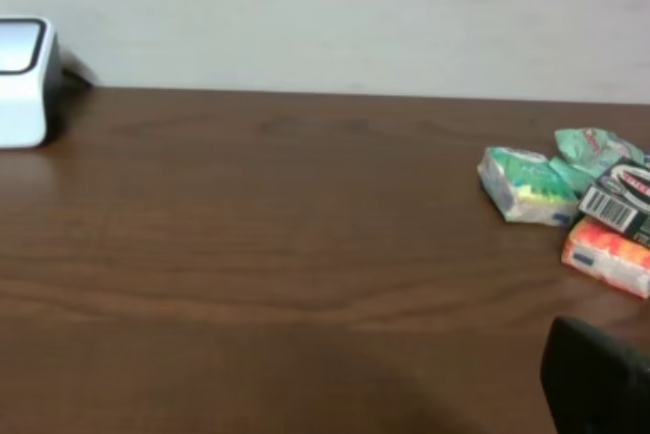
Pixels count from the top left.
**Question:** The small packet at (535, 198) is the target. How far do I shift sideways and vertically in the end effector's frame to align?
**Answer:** Right 20.6cm; down 11.1cm

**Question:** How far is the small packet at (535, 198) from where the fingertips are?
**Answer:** Approx. 37.3cm

